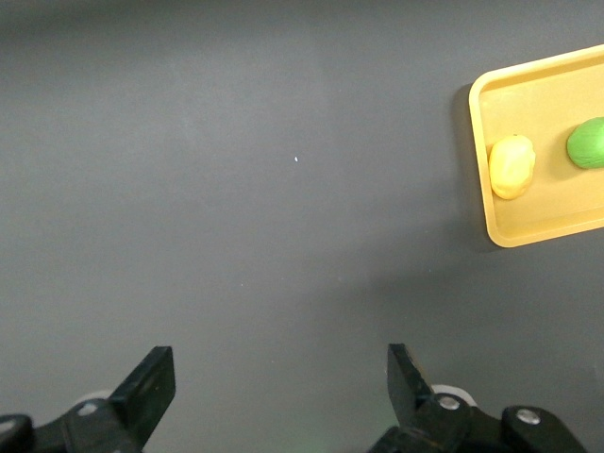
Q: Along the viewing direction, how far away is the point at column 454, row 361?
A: 61.4 centimeters
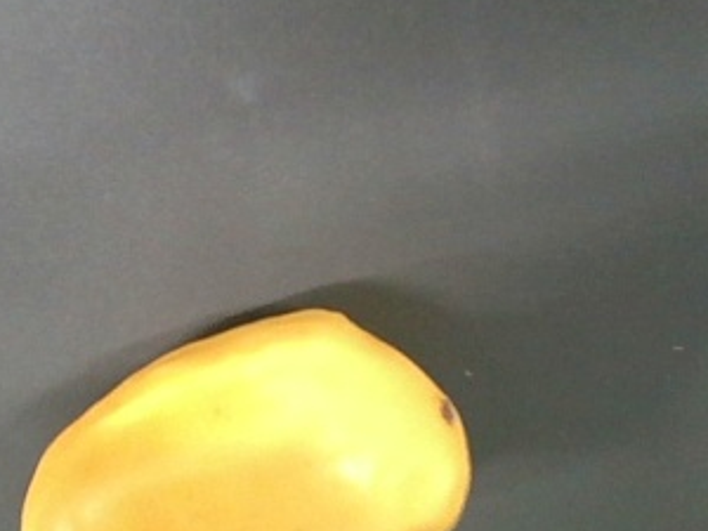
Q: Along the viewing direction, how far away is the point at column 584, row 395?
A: 19.8 centimeters
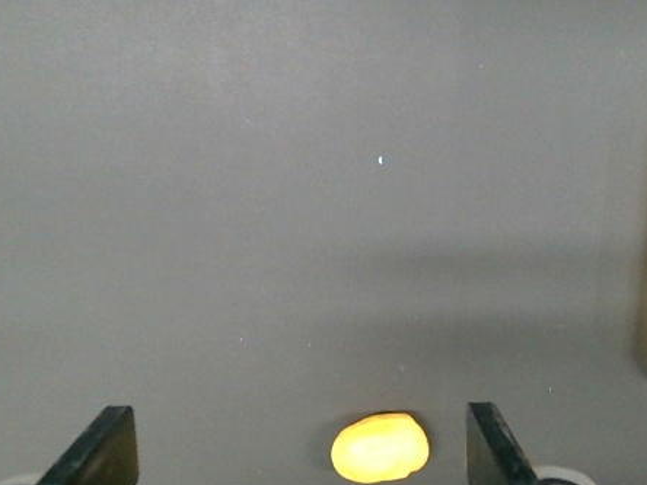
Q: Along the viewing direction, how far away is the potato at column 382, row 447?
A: 52.1 centimeters
